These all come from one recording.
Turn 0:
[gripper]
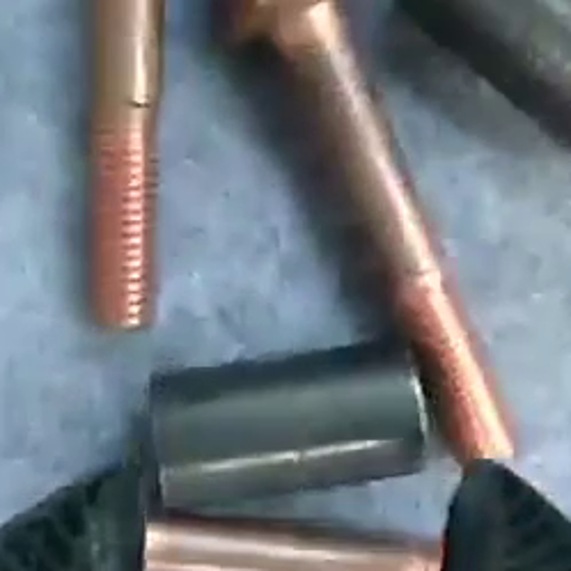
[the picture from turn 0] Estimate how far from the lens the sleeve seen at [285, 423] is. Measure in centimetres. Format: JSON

{"value_cm": 13.1}

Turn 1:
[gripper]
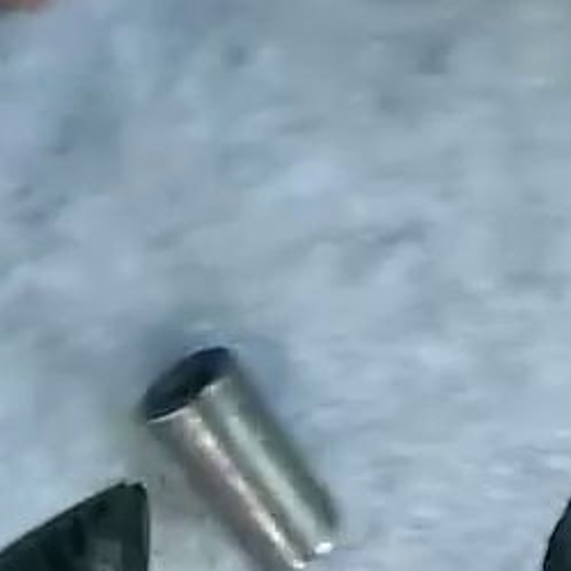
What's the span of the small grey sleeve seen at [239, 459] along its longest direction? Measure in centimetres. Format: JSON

{"value_cm": 4.0}

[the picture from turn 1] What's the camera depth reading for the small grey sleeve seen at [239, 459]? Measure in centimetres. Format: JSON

{"value_cm": 16.2}

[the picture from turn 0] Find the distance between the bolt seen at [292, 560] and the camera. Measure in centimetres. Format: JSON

{"value_cm": 13.8}

